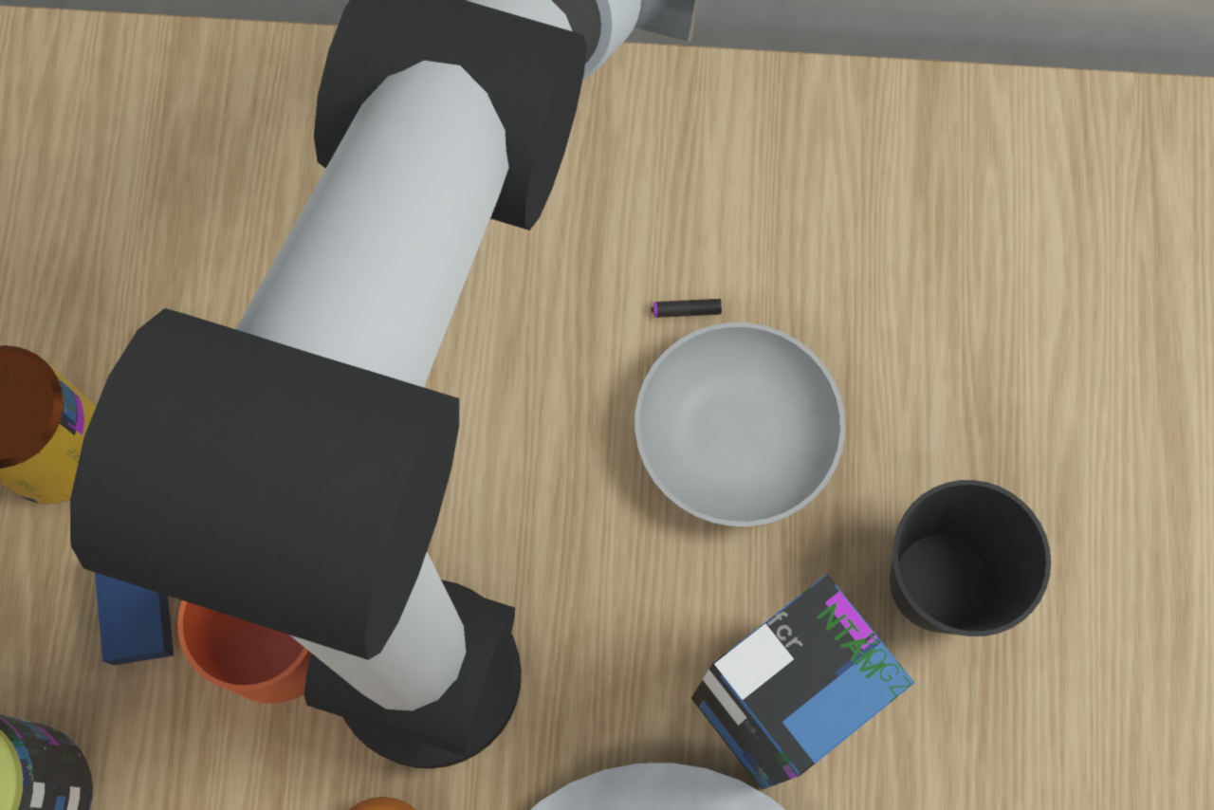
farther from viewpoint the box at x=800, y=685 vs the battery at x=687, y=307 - the battery
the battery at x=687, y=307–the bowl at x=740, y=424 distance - 8.4 centimeters
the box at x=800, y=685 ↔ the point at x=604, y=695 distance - 22.3 centimeters
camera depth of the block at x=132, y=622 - 103.9 centimeters
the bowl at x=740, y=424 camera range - 109.4 centimeters
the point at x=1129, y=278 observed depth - 112.5 centimeters
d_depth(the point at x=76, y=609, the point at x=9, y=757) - 15.8 centimeters
